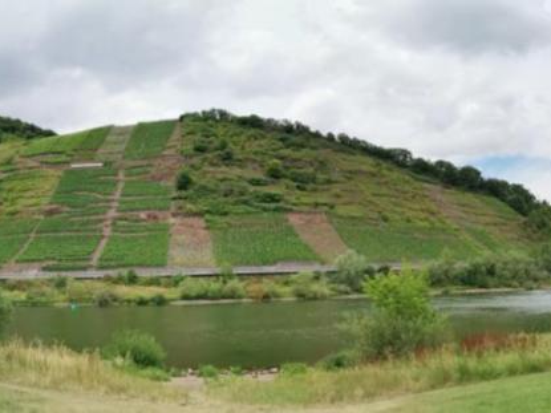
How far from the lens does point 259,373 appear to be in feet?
128

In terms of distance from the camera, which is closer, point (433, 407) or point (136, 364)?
point (433, 407)

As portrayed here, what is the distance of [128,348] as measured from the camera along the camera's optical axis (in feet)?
129

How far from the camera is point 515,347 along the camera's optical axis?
1280 inches

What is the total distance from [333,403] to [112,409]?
6.55m

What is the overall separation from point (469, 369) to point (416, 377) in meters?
1.71

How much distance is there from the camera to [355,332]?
1422 inches

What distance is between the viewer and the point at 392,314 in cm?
3510

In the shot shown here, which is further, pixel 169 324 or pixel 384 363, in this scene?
pixel 169 324

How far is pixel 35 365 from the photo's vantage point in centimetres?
2665

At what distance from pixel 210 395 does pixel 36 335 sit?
36.7m

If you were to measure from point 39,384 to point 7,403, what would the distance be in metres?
5.15

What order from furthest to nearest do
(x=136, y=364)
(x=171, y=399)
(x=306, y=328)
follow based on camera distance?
(x=306, y=328) → (x=136, y=364) → (x=171, y=399)

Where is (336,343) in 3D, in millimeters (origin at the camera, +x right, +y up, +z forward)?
(3643, -8416, 51339)

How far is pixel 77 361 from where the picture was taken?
90.8 ft

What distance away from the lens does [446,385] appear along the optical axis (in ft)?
82.4

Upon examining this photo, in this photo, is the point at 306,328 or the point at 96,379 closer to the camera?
the point at 96,379

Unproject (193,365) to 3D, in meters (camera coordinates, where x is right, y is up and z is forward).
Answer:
(-4.40, -8.38, 43.28)

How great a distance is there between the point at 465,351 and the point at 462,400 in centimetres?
1138

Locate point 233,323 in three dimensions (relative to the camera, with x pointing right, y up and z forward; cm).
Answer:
(-352, -936, 6618)

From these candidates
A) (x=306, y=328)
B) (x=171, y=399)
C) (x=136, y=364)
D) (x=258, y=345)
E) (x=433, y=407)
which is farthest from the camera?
(x=306, y=328)

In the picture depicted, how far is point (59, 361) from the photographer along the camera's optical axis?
2731 cm

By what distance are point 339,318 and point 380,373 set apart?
4198cm
